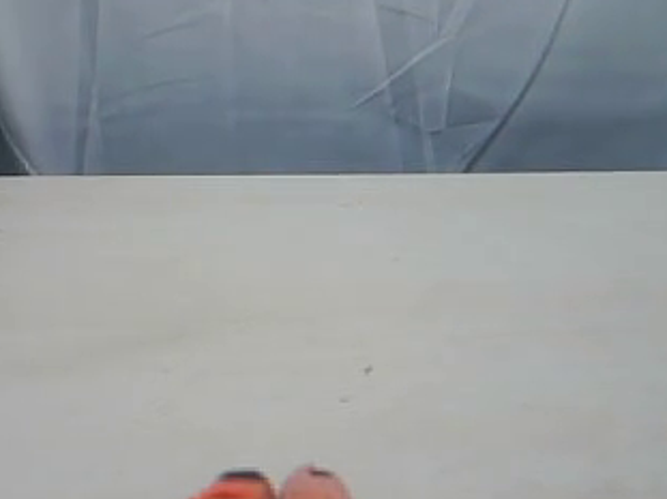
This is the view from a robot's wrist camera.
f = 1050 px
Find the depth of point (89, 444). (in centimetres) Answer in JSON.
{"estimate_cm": 44.3}
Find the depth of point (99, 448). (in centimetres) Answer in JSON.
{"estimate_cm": 44.1}
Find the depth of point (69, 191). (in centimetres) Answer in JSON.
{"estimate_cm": 67.2}
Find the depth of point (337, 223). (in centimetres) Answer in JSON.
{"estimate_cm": 64.4}
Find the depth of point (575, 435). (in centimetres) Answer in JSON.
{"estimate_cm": 46.4}
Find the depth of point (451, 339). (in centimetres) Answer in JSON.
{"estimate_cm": 53.0}
